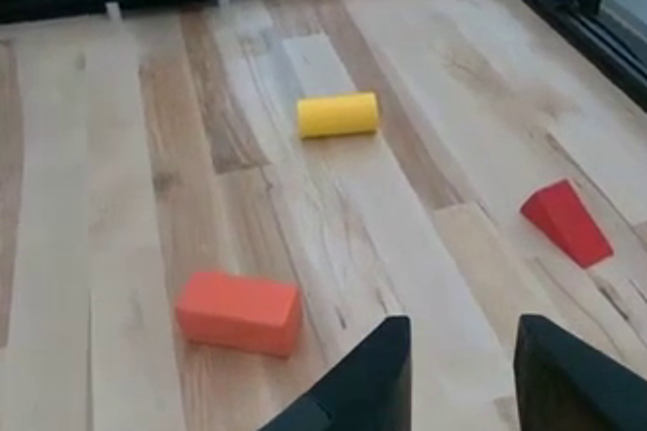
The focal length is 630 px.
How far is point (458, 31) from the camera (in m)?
0.63
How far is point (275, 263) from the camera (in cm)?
39.7
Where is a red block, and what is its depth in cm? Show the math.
Location: (555, 211)
Endpoints: (539, 191), (606, 258)
Span in the image = sqrt((606 - 539)^2 + (258 - 191)^2) = 95 px
True span: about 6.2 cm
Depth = focal length * true span / span in the image = 630 * 6.2 / 95 = 41.1 cm
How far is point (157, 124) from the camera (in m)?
0.50
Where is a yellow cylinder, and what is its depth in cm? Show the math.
Location: (344, 114)
Endpoints: (297, 119), (378, 111)
Span in the image = sqrt((378 - 297)^2 + (119 - 111)^2) = 81 px
True span: about 6.2 cm
Depth = focal length * true span / span in the image = 630 * 6.2 / 81 = 48.2 cm
